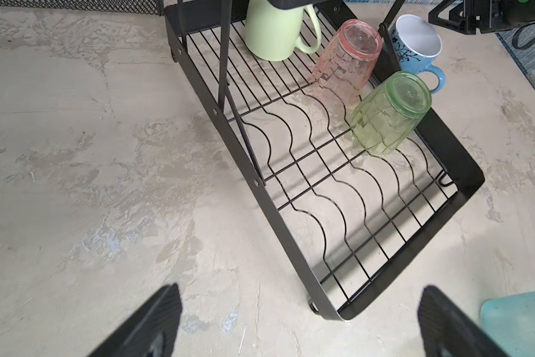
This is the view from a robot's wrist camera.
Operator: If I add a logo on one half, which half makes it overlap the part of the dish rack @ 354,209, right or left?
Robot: right
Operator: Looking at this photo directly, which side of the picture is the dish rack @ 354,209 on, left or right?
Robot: right
